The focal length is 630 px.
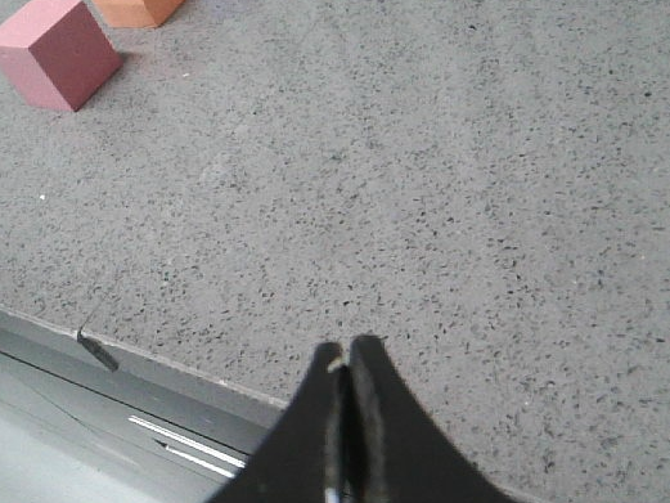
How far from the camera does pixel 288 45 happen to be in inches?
17.94

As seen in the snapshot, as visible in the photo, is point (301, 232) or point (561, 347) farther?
point (301, 232)

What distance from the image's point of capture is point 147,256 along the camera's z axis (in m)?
0.36

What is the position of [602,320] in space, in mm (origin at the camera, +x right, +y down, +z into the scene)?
(108, 28, 258)

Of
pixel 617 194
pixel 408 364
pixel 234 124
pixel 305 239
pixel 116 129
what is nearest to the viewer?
pixel 408 364

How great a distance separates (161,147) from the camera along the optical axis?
42.1 cm

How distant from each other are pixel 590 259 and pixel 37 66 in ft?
1.27

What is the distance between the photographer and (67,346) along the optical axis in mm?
357

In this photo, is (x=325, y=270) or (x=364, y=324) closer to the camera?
(x=364, y=324)

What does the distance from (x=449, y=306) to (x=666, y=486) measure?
0.10 metres

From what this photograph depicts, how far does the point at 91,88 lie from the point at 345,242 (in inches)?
10.91

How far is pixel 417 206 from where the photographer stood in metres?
0.32

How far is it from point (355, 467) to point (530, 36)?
1.150 feet

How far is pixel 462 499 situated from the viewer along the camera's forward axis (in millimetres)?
68

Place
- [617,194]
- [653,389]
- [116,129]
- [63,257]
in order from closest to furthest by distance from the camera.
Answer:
[653,389]
[617,194]
[63,257]
[116,129]

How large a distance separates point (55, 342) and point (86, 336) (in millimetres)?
36

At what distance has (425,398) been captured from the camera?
26.0 centimetres

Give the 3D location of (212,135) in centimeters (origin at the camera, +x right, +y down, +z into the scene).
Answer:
(-8.0, -7.6, 41.3)

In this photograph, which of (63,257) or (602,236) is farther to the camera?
(63,257)

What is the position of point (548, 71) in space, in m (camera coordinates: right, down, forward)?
(0.123, -0.104, 0.358)

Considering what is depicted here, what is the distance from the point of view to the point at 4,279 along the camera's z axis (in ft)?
1.25

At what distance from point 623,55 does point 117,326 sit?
0.31 m

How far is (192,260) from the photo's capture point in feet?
1.14
